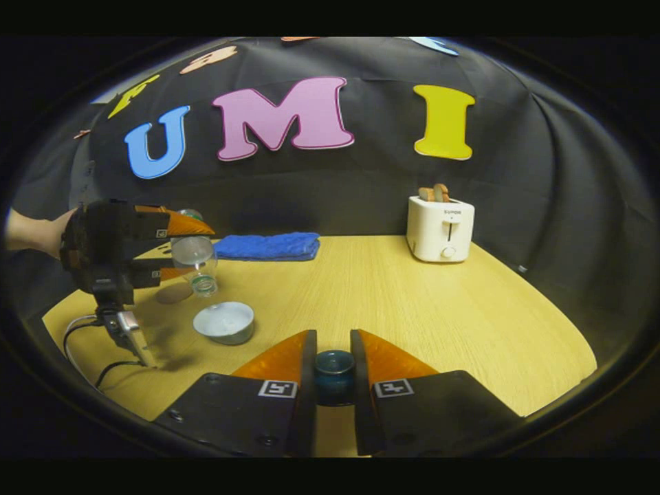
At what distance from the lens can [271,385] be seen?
0.220 ft

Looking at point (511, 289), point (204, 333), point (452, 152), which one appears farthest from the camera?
point (452, 152)

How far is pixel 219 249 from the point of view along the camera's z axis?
0.56m

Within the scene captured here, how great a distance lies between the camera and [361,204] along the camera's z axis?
0.60m

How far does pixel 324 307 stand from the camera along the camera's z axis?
13.06 inches

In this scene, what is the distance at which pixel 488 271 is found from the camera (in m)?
0.40

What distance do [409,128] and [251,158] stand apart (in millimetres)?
432

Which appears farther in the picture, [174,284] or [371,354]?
[174,284]

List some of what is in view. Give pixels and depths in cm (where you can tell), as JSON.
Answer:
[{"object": "bottle", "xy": [195, 256]}, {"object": "folded blue cloth", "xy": [268, 246], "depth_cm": 57.9}, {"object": "white toaster", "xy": [441, 227], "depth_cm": 41.9}, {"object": "dark teacup lid", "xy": [333, 368], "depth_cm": 9.6}]

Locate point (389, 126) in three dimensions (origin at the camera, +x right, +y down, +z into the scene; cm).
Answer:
(15.0, -35.0, 47.1)

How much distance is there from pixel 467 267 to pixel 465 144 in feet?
1.26

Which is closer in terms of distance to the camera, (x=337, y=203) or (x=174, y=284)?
(x=174, y=284)

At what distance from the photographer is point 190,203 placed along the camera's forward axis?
611 mm

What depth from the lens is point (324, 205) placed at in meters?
0.61

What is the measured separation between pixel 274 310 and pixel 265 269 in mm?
172

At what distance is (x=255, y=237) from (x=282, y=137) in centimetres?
33.8

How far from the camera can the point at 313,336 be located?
12.9 centimetres

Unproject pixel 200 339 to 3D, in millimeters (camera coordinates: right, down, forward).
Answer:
(-183, 146, 245)
